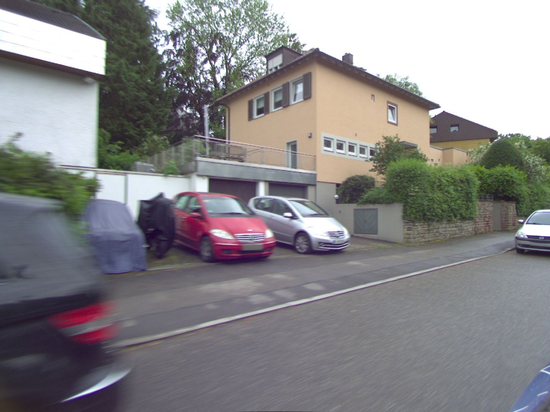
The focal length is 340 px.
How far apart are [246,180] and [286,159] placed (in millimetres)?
4764

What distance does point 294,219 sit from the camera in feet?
33.2

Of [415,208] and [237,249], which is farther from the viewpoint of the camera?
[415,208]

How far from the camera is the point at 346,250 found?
10376 millimetres

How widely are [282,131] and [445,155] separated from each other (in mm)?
14662

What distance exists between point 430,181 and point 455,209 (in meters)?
2.56

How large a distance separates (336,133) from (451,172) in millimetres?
5955

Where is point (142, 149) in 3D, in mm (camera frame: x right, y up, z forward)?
(-9428, 3858, 24291)

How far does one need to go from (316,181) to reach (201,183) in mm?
6220

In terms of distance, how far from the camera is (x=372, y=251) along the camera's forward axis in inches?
408

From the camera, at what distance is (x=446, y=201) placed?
47.9 ft

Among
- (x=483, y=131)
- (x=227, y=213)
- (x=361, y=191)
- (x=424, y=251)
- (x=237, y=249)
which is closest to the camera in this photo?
(x=237, y=249)

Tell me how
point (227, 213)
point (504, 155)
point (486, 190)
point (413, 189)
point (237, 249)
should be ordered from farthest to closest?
point (504, 155), point (486, 190), point (413, 189), point (227, 213), point (237, 249)

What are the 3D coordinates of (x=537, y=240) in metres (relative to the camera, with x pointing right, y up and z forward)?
(8.04, -1.02, 10.38)

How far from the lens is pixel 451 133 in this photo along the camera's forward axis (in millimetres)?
41555

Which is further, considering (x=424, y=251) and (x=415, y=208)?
(x=415, y=208)

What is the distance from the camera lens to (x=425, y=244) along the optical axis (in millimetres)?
12405

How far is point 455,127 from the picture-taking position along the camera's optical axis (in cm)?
4425

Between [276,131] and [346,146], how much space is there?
407 cm

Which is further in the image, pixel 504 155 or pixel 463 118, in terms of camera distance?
pixel 463 118

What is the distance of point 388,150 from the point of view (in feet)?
54.2

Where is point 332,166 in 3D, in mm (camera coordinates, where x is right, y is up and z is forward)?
(2990, 1982, 17741)

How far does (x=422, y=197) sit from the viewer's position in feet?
43.7
